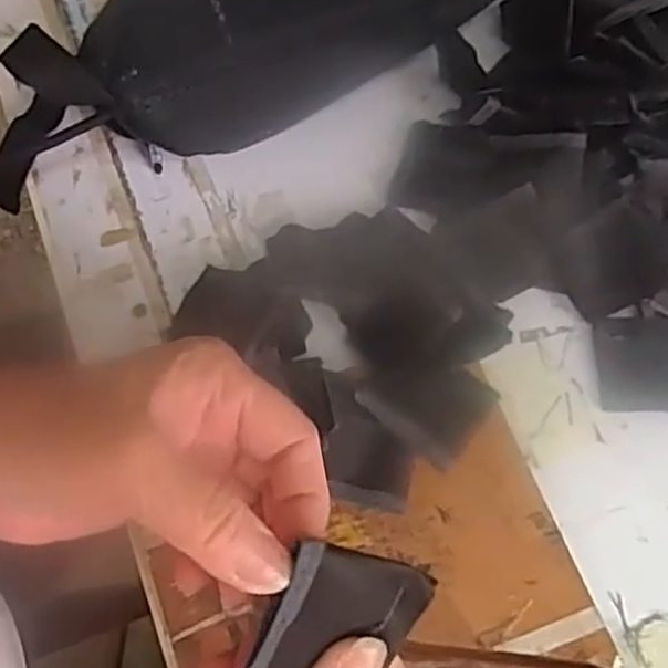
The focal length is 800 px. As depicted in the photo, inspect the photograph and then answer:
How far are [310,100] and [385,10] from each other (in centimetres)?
6.2

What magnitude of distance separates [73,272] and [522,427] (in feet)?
0.804

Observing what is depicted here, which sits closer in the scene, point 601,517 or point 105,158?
point 601,517

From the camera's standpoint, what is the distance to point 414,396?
1.290ft

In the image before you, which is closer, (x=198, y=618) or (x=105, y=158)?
(x=198, y=618)

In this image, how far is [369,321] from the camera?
41.2cm

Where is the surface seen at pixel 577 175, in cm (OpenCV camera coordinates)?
(12.3, -8.2, 41.4)

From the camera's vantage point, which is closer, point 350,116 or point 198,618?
point 198,618

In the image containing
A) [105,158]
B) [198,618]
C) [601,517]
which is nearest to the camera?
[198,618]

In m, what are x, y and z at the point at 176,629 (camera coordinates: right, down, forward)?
(-0.070, 0.128, 0.359)

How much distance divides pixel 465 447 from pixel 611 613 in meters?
0.095

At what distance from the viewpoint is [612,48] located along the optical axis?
0.390 meters

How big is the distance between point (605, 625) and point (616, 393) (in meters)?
0.108

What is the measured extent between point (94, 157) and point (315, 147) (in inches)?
4.95

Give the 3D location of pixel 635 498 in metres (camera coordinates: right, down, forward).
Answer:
(0.140, 0.075, 0.401)

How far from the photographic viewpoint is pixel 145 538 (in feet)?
1.210

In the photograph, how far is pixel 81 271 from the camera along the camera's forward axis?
42.1 cm

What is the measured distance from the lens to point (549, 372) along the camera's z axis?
1.371 ft

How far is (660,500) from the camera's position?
15.81 inches

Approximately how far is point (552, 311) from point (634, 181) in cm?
7.5

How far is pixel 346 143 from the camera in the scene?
452 mm

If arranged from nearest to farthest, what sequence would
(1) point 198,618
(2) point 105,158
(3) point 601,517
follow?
(1) point 198,618 < (3) point 601,517 < (2) point 105,158

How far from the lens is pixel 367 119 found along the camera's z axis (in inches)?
18.03
